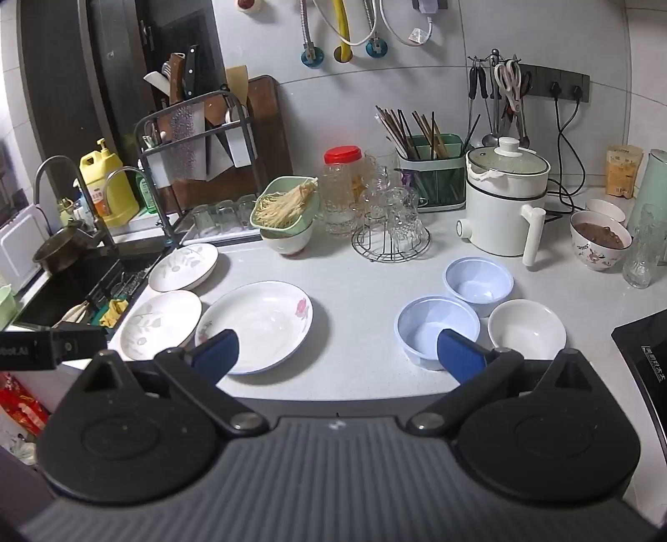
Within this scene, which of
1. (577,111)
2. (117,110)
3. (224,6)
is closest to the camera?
(224,6)

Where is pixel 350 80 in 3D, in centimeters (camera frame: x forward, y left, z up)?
(65.9, -2.9, 42.7)

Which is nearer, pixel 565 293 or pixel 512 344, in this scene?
pixel 512 344

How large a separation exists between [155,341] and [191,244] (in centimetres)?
32.8

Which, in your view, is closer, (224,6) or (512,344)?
(512,344)

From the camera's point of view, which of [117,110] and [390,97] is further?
[117,110]

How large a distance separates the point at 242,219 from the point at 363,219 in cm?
31.3

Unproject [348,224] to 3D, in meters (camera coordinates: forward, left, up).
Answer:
(0.677, -0.022, 0.072)

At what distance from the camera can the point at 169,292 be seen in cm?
55.3

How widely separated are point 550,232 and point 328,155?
554 millimetres

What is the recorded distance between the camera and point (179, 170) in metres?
0.645

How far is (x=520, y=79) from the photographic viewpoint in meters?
0.517

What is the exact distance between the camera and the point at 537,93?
1.994ft

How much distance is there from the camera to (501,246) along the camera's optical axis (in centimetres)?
53.8

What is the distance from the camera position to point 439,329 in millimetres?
436

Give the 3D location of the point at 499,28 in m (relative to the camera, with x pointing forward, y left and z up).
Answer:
(0.533, -0.402, 0.571)

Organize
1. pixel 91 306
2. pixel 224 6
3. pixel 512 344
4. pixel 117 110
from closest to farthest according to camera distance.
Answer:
pixel 512 344, pixel 224 6, pixel 91 306, pixel 117 110

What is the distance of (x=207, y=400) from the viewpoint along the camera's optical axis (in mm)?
64

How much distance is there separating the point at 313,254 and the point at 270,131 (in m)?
0.318

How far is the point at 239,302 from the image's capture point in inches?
20.78

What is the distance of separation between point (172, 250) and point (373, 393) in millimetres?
684

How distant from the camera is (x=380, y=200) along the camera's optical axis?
0.638 m

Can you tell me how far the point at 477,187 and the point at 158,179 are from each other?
27.98 inches
